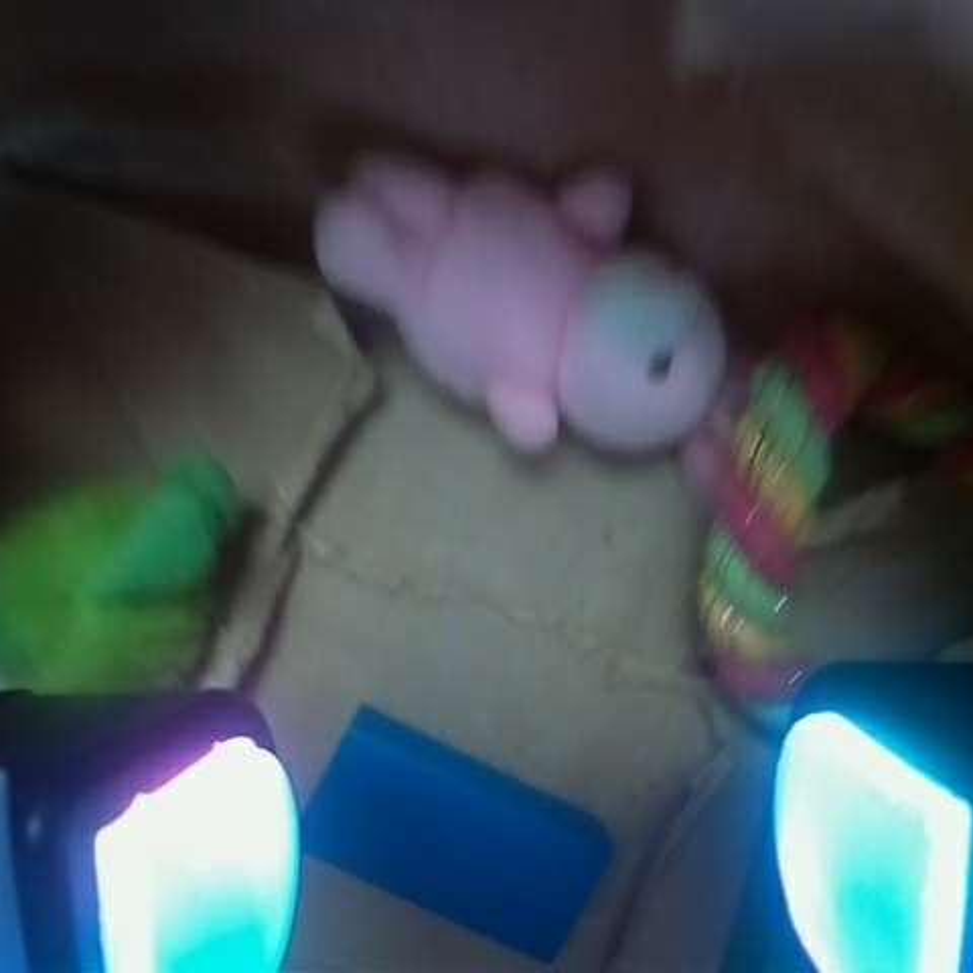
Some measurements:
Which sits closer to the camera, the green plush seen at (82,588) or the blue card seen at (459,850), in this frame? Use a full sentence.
From the camera's viewpoint, the closer of the green plush seen at (82,588) and the blue card seen at (459,850) is the green plush.
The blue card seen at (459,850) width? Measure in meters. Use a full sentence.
Side to side, the width of the blue card seen at (459,850) is about 0.032 meters.
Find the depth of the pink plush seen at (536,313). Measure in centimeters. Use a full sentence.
In this image, the depth of the pink plush seen at (536,313) is roughly 12.3 centimeters.
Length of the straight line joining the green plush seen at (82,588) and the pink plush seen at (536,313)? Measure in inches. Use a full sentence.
A straight line from the green plush seen at (82,588) to the pink plush seen at (536,313) would be 3.6 inches long.
